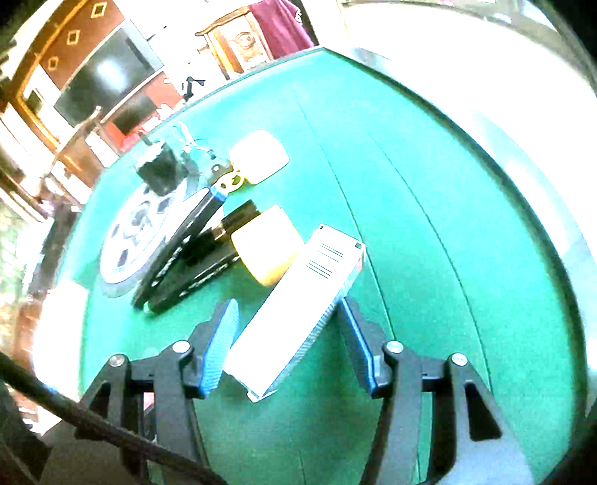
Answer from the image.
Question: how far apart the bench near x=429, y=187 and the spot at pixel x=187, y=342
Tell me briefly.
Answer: They're about 17.6 centimeters apart.

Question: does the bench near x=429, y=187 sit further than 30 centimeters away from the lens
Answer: Nope

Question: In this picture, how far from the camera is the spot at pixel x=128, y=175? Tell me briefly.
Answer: The camera is 42.0 centimeters from the spot at pixel x=128, y=175.

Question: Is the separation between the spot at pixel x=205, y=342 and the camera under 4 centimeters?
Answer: Nope

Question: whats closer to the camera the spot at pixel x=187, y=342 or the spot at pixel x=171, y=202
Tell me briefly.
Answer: That would be the spot at pixel x=187, y=342.

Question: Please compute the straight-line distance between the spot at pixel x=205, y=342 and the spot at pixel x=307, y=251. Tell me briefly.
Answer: Just about 6.6 centimeters.

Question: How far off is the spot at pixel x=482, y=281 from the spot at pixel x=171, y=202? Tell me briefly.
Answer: The distance is about 31.5 centimeters.

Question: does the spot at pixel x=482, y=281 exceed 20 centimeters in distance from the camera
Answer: Nope

